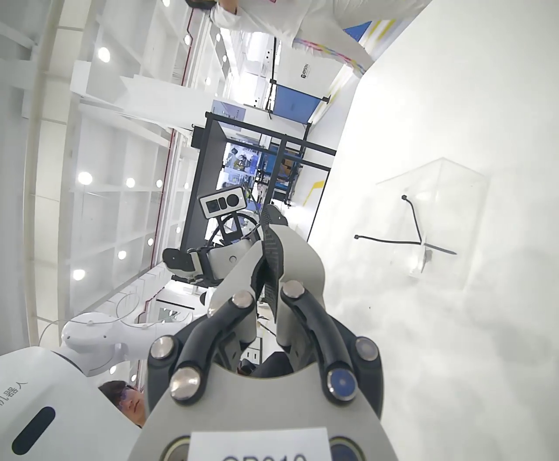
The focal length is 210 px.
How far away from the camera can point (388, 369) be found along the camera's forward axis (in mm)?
212

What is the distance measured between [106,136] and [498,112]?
3.334m

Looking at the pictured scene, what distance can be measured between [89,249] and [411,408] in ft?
11.480

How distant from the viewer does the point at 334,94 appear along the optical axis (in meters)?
2.751

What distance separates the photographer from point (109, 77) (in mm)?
1884

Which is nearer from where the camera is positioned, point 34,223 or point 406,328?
point 406,328

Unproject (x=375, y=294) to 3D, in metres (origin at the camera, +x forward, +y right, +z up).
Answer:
(0.270, 0.129, -0.088)

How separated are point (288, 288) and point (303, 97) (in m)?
3.282

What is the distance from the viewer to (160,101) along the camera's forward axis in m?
2.064

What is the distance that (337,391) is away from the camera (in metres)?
0.056

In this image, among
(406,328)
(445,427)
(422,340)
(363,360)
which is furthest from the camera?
(406,328)

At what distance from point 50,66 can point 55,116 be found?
417mm

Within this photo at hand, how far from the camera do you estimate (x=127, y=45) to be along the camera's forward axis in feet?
7.373

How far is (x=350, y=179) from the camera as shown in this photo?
459 mm

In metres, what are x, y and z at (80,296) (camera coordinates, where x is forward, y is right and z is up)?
(2.695, -2.511, -0.927)

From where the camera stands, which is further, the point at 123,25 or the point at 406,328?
the point at 123,25

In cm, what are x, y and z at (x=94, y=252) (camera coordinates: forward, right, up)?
(271.8, -232.0, -36.0)

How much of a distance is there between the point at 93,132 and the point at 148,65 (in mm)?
1198

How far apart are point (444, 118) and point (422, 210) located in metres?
0.109

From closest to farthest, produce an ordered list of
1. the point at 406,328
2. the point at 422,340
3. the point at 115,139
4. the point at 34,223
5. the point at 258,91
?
the point at 422,340 → the point at 406,328 → the point at 34,223 → the point at 115,139 → the point at 258,91

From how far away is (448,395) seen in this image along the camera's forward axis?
148mm

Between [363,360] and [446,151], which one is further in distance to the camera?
[446,151]

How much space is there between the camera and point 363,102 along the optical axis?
0.496 m
